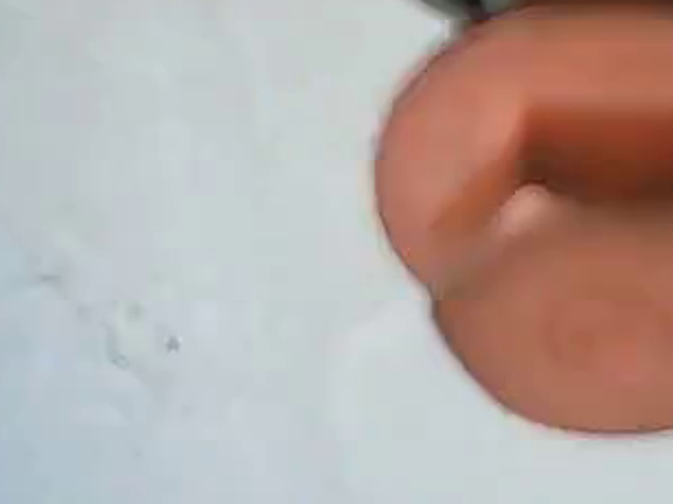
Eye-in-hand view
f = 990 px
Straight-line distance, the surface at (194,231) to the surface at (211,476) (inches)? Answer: About 2.3 in.
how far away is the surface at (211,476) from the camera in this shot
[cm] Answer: About 23.7 cm.
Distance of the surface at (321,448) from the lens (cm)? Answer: About 24.6 cm.
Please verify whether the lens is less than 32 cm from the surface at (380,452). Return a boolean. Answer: True
